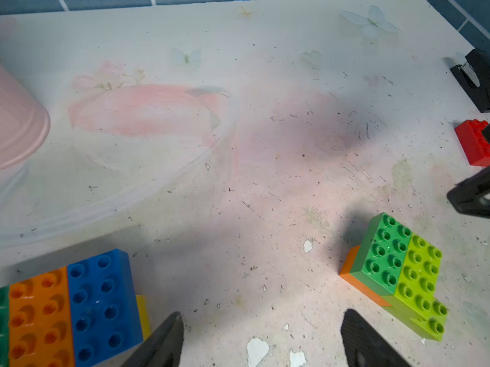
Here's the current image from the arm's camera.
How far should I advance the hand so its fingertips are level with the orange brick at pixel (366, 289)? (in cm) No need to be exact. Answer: 7 cm
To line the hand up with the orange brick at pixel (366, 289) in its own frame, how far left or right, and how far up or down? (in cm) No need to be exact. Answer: right: 10 cm, then down: 7 cm
